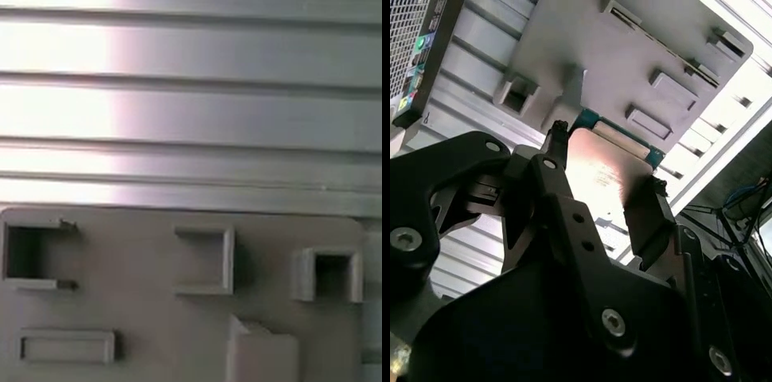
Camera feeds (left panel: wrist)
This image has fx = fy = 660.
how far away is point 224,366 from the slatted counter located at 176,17 21.4 cm
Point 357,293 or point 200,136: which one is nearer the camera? point 357,293
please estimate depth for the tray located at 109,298 38.5 cm
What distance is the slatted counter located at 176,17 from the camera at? 41.5 cm
